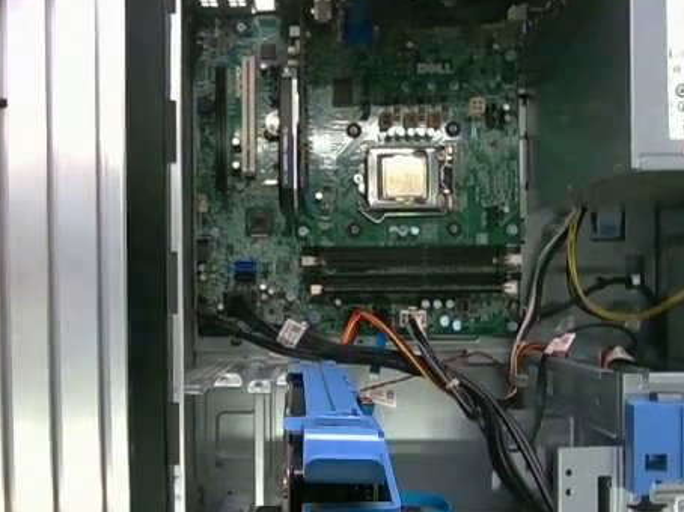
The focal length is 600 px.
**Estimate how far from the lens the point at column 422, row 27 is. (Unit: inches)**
18.6

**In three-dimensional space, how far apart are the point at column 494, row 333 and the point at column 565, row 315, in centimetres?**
5.7

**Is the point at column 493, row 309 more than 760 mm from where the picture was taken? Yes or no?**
no

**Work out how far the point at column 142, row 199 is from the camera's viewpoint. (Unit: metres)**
0.292

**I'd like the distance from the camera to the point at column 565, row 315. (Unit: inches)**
18.4

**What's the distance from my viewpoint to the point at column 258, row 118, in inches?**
17.9

